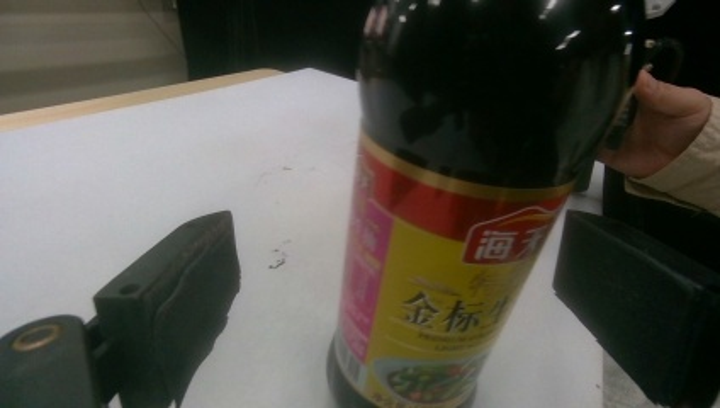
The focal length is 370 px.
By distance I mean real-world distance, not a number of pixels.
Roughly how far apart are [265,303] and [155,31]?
1746 mm

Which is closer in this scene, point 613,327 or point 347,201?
point 613,327

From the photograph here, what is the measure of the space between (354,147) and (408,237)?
0.320m

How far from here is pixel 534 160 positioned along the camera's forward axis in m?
0.084

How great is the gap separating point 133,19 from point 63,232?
5.194 feet

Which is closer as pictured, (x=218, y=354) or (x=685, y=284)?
(x=685, y=284)

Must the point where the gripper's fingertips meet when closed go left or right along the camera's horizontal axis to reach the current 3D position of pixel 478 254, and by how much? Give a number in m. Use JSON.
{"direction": "right", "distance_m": 0.022}

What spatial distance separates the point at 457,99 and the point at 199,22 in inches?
68.74

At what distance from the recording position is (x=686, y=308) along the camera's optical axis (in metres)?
0.060

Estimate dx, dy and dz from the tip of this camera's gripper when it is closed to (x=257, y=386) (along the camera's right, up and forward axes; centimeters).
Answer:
(-5.8, -7.8, 5.8)

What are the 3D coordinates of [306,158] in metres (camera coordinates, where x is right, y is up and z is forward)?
(-0.054, 0.046, 0.373)

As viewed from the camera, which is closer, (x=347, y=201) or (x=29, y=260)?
(x=29, y=260)

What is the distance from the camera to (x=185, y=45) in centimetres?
160.9

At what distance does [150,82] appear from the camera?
5.279ft

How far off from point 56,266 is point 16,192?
99mm

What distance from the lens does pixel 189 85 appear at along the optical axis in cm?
56.1

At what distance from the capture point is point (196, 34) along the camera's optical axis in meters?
1.548

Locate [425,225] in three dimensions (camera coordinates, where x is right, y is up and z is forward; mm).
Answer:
(17, -5, 97)

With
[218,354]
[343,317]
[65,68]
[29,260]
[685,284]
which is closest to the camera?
[685,284]

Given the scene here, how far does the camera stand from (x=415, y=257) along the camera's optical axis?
0.338ft

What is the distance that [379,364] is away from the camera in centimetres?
12.8

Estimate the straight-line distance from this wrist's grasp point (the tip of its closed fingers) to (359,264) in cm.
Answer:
1.6

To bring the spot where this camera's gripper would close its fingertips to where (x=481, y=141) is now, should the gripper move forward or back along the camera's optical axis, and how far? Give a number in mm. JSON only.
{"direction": "back", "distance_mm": 31}

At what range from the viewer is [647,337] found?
0.067 meters

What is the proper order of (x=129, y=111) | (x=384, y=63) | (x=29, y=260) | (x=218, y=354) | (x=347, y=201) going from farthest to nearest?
(x=129, y=111) > (x=347, y=201) > (x=29, y=260) > (x=218, y=354) > (x=384, y=63)

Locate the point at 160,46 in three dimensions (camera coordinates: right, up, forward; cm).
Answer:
(-86.7, 68.3, 158.7)
